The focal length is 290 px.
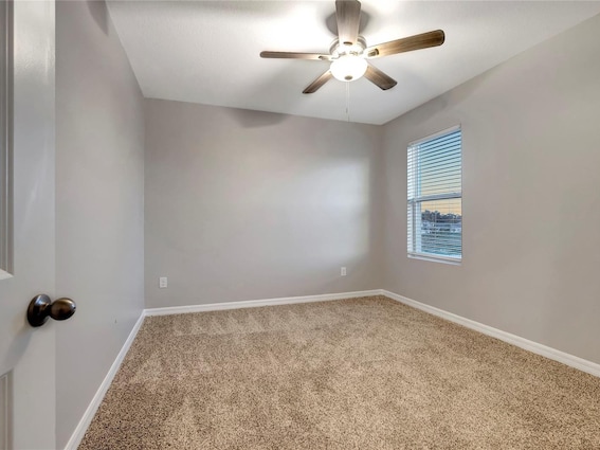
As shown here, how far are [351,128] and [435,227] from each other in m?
1.75

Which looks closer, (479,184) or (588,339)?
(588,339)

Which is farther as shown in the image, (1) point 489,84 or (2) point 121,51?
(1) point 489,84

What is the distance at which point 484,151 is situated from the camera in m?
2.69

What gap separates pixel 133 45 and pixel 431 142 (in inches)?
119

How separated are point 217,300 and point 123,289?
133 cm

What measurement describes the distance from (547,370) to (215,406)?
2240 millimetres

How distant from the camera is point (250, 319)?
3136mm

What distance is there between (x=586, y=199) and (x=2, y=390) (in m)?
2.92

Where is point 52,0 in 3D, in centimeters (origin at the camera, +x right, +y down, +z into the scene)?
(-52, -47, 62)

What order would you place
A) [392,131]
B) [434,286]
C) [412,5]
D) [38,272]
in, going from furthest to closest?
[392,131], [434,286], [412,5], [38,272]

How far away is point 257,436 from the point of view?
1.41m

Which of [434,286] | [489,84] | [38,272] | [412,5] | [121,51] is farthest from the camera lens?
[434,286]

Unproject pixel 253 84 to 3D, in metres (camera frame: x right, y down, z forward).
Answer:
(-0.46, -1.40, 2.91)

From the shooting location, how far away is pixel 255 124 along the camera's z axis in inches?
142

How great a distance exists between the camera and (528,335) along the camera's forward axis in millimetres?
2327

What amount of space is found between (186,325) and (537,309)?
311 cm

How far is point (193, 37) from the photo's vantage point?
86.1 inches

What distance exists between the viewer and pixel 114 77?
2.05 metres

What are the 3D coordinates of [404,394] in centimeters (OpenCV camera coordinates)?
(63, 101, 173)

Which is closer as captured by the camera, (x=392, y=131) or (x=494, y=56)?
(x=494, y=56)

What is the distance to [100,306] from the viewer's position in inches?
66.6

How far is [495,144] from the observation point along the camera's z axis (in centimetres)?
258
